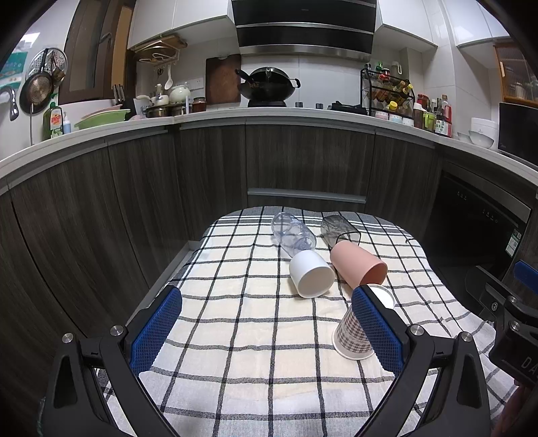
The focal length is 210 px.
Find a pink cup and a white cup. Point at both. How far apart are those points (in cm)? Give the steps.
Pink cup: at (357, 266), depth ≈ 32.2 cm
White cup: at (312, 276), depth ≈ 31.4 cm
Gap across the image ≈ 8.2 cm
Depth gap = 32.2 − 31.4 = 0.8 cm
Total distance = √(gap across the image² + depth gap²) = √(8.2² + 0.8²) = 8.2 cm
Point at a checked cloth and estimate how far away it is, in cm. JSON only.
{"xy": [247, 360], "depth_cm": 23.1}
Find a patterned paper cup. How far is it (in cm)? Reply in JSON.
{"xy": [350, 340], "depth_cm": 22.0}
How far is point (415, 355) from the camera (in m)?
0.048
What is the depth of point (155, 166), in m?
0.803
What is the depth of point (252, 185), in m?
0.985
